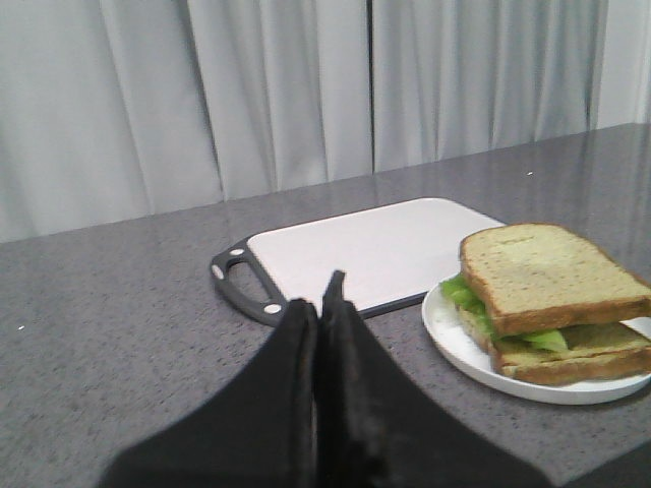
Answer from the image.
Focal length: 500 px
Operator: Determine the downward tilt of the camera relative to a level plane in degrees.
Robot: approx. 24 deg
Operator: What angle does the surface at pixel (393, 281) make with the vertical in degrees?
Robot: approx. 89 deg
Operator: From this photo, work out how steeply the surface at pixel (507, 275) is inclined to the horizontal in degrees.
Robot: approx. 3 deg
